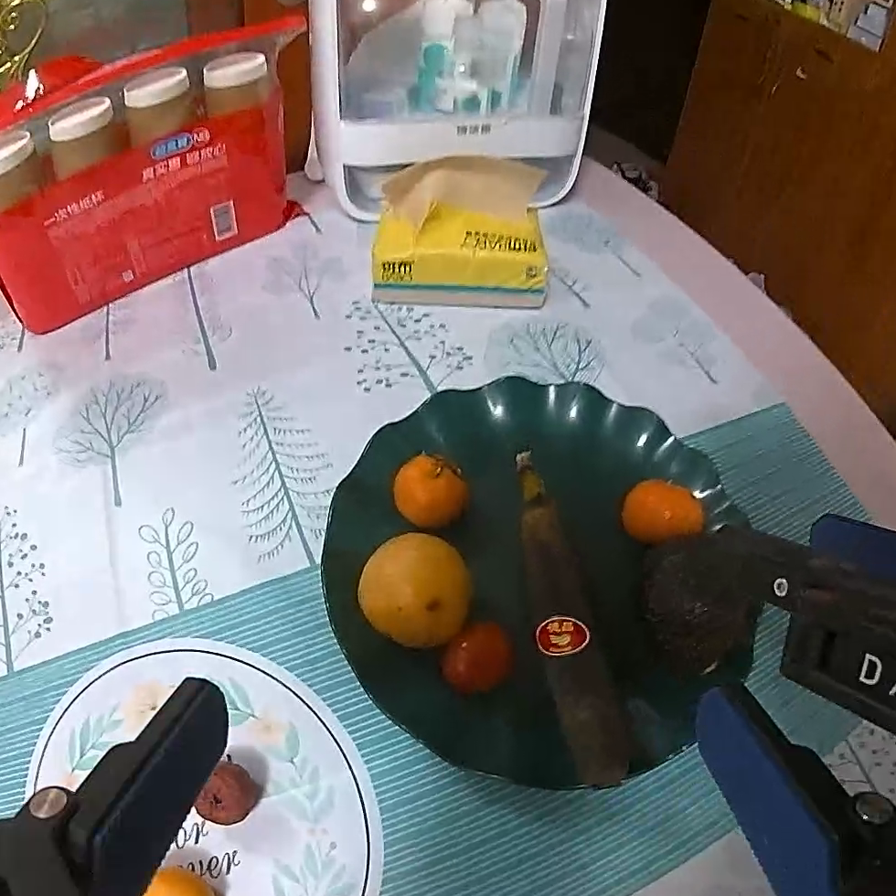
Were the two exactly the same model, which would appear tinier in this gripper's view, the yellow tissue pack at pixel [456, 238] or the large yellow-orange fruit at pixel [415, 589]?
the yellow tissue pack

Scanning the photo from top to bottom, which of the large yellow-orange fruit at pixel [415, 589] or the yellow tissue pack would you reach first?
the yellow tissue pack

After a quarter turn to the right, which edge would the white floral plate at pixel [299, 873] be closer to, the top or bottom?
top

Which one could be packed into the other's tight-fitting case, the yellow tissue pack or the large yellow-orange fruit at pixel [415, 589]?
the large yellow-orange fruit

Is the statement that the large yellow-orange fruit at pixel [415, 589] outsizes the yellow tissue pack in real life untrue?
yes

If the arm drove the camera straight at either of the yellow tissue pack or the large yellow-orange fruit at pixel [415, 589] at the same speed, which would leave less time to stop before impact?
the large yellow-orange fruit

